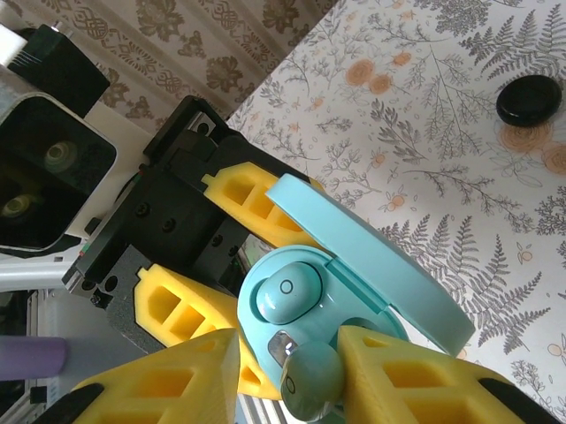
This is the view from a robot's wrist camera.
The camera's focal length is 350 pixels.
**What's the offset between my fingertips and the seated earbud at (285, 292), per axis of my own frame?**
left 0.1 cm / up 0.8 cm / forward 1.2 cm

